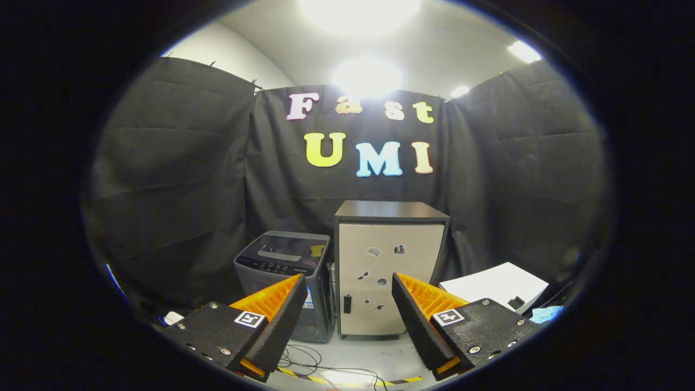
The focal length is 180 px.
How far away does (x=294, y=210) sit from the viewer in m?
1.159

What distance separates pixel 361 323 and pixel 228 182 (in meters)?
1.162

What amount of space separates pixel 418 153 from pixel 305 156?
0.842 metres

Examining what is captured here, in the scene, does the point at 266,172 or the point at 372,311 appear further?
the point at 266,172

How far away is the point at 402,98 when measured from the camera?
1266 millimetres

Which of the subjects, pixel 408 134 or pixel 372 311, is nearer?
pixel 372 311

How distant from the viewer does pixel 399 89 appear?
1.264m

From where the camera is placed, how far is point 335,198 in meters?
1.208

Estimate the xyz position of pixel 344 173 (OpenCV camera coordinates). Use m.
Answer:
(-0.048, -0.234, 1.220)

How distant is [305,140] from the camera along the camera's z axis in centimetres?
116.9

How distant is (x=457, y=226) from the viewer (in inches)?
44.73

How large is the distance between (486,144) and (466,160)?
0.230 metres

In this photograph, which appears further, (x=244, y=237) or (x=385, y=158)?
(x=385, y=158)

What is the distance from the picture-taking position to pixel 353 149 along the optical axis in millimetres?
1225

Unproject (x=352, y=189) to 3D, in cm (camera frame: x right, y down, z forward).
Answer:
(0.5, -10.4, 122.4)

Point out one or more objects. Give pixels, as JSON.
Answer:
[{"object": "washing machine", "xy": [282, 273]}, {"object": "white board", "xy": [492, 283]}, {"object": "pale cabinet", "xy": [389, 271]}]

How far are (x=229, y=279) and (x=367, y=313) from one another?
2.986ft

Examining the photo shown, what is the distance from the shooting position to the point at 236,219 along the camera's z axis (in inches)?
39.04
